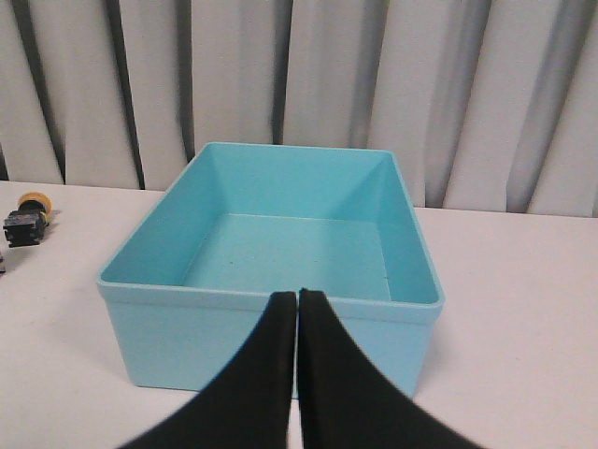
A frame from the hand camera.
the turquoise box @ (206,337) depth from viewpoint:
0.33 meters
camera-nearest of the spot at pixel (216,344) and the spot at pixel (72,31):
The spot at pixel (216,344)
camera-nearest of the spot at pixel (356,333) and the spot at pixel (501,232):
The spot at pixel (356,333)
distance camera to the spot at pixel (375,371):
0.08 meters
the spot at pixel (334,16) camera range:
0.56 meters
the spot at pixel (198,50) depth from viewpoint:
0.58 meters
range the turquoise box @ (206,337) to the spot at pixel (72,31):
0.46 meters
